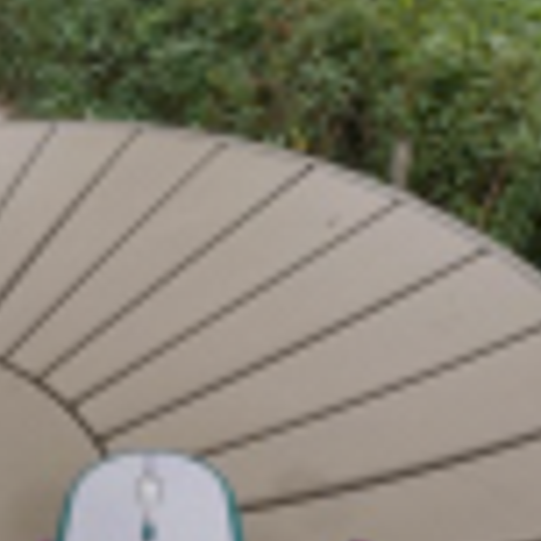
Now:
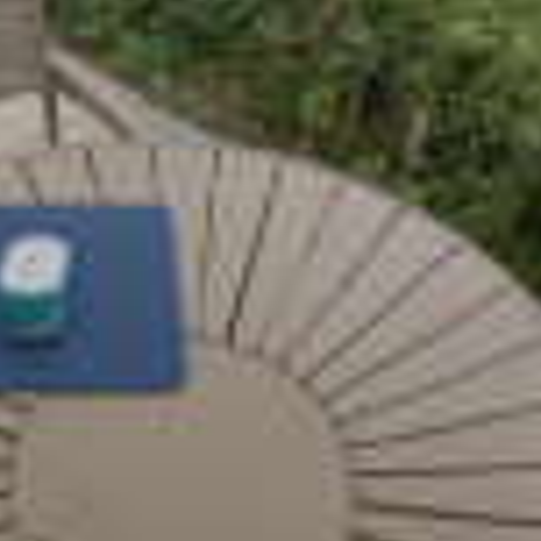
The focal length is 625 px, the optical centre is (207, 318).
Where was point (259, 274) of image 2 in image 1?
[50, 257]
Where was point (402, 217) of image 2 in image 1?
[308, 175]
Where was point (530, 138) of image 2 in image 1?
[522, 145]
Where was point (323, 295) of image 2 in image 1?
[149, 275]
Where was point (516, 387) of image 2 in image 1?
[502, 399]
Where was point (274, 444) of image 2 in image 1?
out of view
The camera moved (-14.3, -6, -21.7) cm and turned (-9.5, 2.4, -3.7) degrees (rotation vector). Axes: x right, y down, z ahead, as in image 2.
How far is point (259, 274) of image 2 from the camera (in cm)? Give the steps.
In image 1: (50, 257)
Lens distortion: small
Without the rotation = (50, 257) rotated by (9.5, -2.4, 3.7) degrees = (24, 137)
Parallax in x = 24 − 259 = -235 px
Pixels from centre = 24 − 207 = -183 px
Depth = (focal length × move right − pixels from centre × move ahead) / parallax = (625 × (-14.3) − (-183) × (-21.7)) / (-235) = (-8937.5 − 3971.1) / (-235) = -12908.6 / (-235) = 54.9 cm
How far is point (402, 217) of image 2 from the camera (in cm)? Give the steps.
In image 1: (308, 175)
Lens distortion: too large to triangulate
Depth by eye ≈ 63.0 cm
